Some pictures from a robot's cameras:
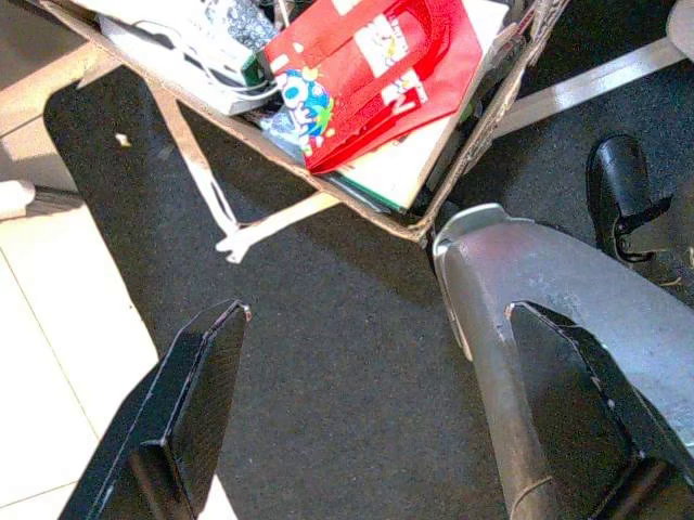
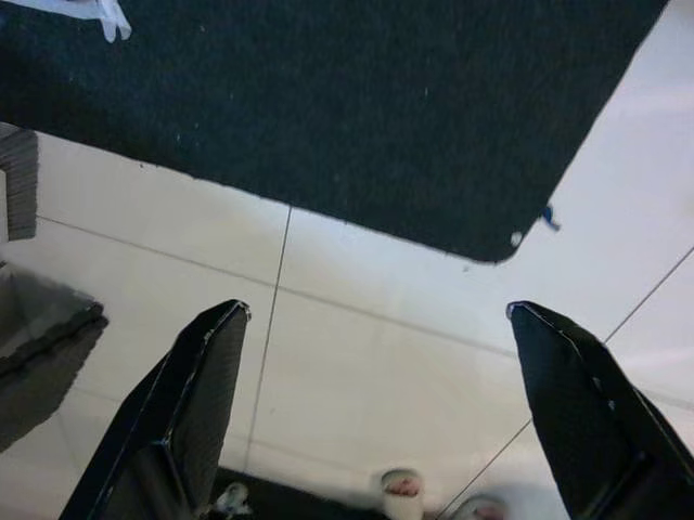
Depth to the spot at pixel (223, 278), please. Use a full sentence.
The distance from the camera to the spot at pixel (223, 278) is 0.83 metres.
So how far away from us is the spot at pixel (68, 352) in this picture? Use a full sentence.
The spot at pixel (68, 352) lies at roughly 0.85 metres from the camera.
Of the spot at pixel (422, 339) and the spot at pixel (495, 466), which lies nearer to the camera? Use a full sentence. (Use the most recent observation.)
Of the spot at pixel (422, 339) and the spot at pixel (495, 466), the lower depth value goes to the spot at pixel (422, 339).
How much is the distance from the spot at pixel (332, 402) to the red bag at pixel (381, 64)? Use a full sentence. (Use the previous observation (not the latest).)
The spot at pixel (332, 402) and the red bag at pixel (381, 64) sit about 0.47 metres from each other.
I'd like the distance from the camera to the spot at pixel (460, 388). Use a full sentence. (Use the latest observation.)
The photo places the spot at pixel (460, 388) at a depth of 0.86 metres.
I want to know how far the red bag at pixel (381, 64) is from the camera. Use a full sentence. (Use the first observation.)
The camera sees the red bag at pixel (381, 64) at a depth of 0.42 metres.
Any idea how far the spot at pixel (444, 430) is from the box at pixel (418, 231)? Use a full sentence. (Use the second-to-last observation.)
Taking depth into account, the spot at pixel (444, 430) and the box at pixel (418, 231) are 0.36 metres apart.
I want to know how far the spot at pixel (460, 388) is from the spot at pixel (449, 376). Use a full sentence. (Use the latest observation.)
The actual distance between the spot at pixel (460, 388) and the spot at pixel (449, 376) is close to 0.04 metres.
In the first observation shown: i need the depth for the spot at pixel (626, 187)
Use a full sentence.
The depth at the spot at pixel (626, 187) is 0.56 metres.
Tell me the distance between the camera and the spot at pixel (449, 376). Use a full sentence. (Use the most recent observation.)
Relative to the camera, the spot at pixel (449, 376) sits at a depth of 0.84 metres.
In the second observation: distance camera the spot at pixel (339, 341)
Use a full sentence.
Along the camera's viewing axis, the spot at pixel (339, 341) is 0.85 metres out.
